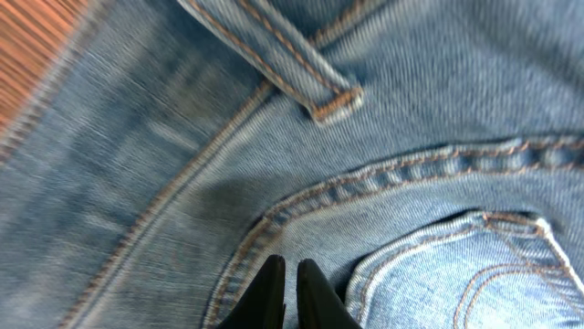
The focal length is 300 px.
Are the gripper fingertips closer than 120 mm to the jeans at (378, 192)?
Yes
